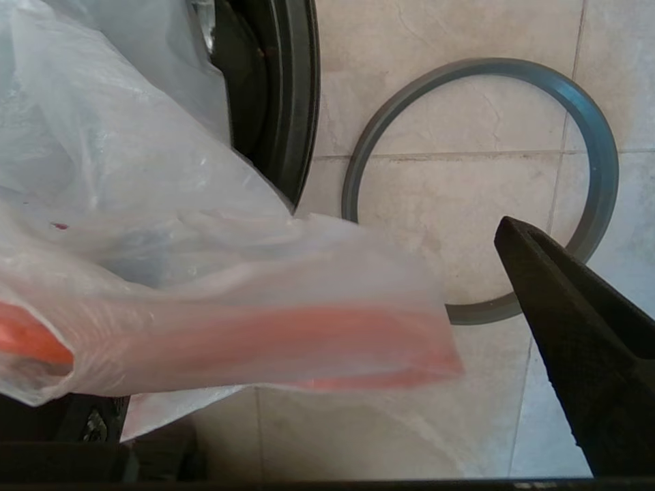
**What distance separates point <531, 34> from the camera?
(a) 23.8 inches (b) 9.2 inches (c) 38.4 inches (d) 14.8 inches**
(d) 14.8 inches

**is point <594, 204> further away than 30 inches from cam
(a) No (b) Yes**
(a) No

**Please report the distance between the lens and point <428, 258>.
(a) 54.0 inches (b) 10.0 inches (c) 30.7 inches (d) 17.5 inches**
(d) 17.5 inches

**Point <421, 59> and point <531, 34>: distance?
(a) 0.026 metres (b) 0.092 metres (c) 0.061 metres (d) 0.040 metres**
(b) 0.092 metres

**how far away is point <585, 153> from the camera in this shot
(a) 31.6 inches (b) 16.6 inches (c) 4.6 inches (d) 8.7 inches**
(b) 16.6 inches

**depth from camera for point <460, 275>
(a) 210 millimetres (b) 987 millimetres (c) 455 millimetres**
(c) 455 millimetres

